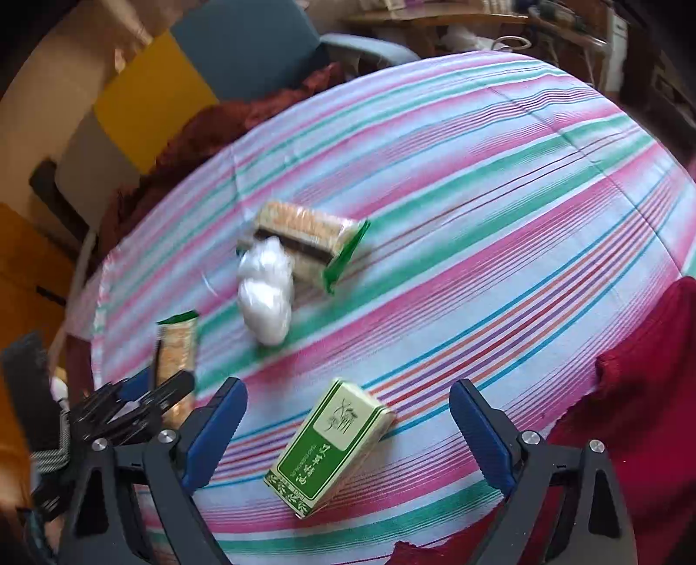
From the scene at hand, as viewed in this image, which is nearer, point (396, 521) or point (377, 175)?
point (396, 521)

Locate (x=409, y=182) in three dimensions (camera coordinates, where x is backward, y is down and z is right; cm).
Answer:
(-19.5, -9.8, 5.0)

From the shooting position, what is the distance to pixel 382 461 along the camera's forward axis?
131mm

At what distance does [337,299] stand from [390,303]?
35 millimetres

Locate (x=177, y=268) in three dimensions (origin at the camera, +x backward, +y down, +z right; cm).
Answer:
(-25.8, -4.1, -19.1)

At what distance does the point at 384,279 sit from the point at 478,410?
10.6cm

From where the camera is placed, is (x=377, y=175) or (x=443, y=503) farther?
(x=377, y=175)

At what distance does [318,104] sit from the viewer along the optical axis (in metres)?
0.293

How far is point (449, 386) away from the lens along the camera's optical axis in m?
0.135

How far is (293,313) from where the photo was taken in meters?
0.185

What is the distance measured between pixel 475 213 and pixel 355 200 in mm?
94

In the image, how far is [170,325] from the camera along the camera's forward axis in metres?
0.203

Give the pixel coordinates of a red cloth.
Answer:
(643, 391)

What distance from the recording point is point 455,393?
0.103 m

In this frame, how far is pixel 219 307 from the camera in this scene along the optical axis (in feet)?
0.699

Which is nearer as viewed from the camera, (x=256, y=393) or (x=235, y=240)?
(x=256, y=393)

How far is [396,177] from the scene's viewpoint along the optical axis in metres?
0.201

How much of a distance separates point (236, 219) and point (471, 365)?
0.247 metres
